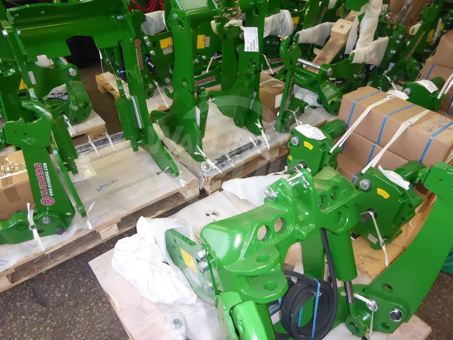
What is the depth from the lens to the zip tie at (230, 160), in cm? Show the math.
Edge pixels: (226, 153), (234, 167)
True size parallel to the image plane ≈ 10.7 cm
Apparent size = √((234 − 226)² + (167 − 153)²) = 16 px
Focal length ≈ 330 px
Depth = focal length × true size ÷ apparent size = 330 × 10.7 ÷ 16 = 220.7 cm
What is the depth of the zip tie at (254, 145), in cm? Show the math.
Edge pixels: (250, 136), (260, 153)
True size parallel to the image plane ≈ 13.9 cm
Apparent size = √((260 − 250)² + (153 − 136)²) = 20 px
Depth = focal length × true size ÷ apparent size = 330 × 13.9 ÷ 20 = 229.3 cm
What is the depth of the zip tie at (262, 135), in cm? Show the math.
Edge pixels: (257, 121), (270, 146)
True size parallel to the image plane ≈ 20.8 cm
Apparent size = √((270 − 257)² + (146 − 121)²) = 28 px
Depth = focal length × true size ÷ apparent size = 330 × 20.8 ÷ 28 = 245.1 cm
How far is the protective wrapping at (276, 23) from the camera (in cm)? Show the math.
Edge pixels: (264, 25), (293, 25)
True size parallel to the image plane ≈ 28.1 cm
Apparent size = 293 − 264 = 29 px
Depth = focal length × true size ÷ apparent size = 330 × 28.1 ÷ 29 = 319.8 cm
